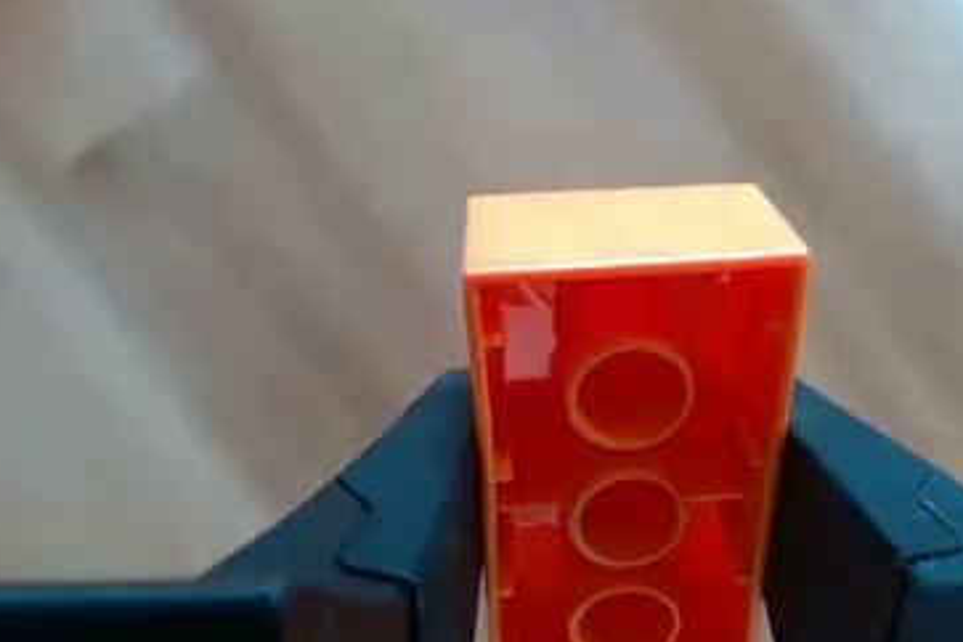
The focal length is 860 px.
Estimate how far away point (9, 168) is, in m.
0.166
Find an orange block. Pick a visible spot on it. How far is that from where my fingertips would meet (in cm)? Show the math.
Where the fingertips would meet: pixel (611, 406), depth ≈ 10.9 cm
Orange block: pixel (630, 285), depth ≈ 7.9 cm
Forward = object depth - fingertip depth = 7.9 - 10.9 = -3.0 cm
Right of the fingertips ≈ -0.1 cm
Down from the fingertips ≈ -1.6 cm
Distance = √(forward² + right² + down²) = √((-3.0)² + (-0.1)² + (-1.6)²) = 3.4 cm
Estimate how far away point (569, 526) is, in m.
0.087
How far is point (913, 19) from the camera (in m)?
0.219
